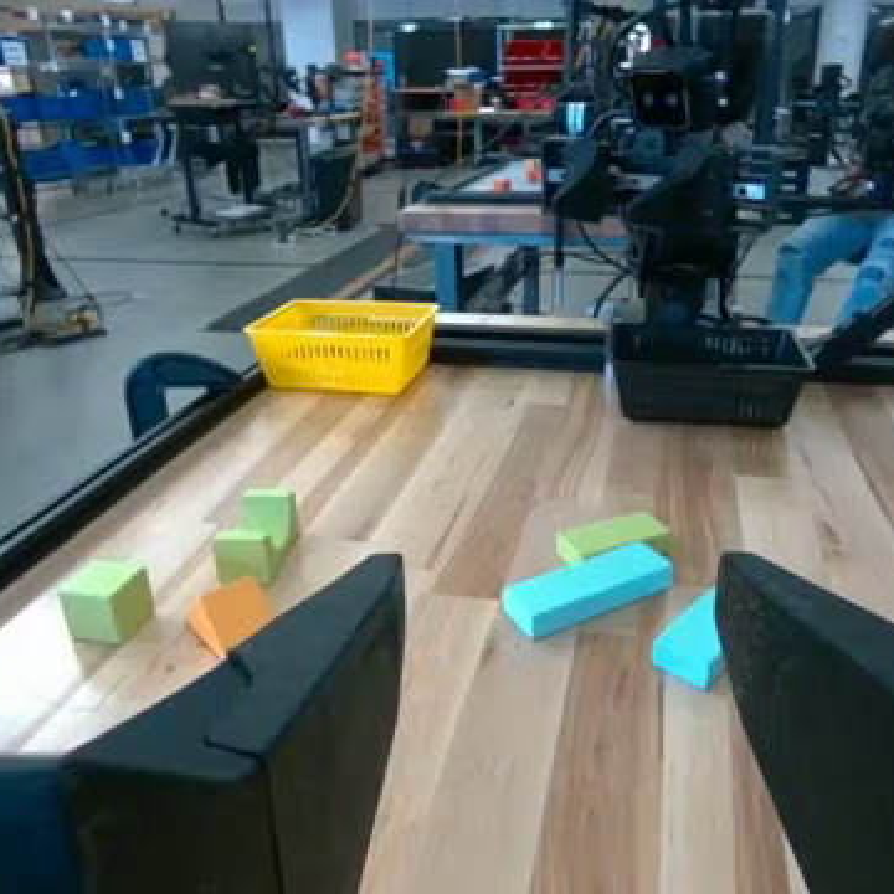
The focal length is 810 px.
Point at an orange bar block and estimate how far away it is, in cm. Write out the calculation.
Location: (232, 612)
Edge pixels: (198, 637), (262, 590)
Span in the image = √((262 − 198)² + (637 − 590)²) = 79 px
True span ≈ 3.7 cm
Depth = focal length × true span / span in the image = 810 × 3.7 / 79 = 37.9 cm
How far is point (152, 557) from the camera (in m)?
0.470
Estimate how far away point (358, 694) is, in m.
0.080
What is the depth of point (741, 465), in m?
0.573
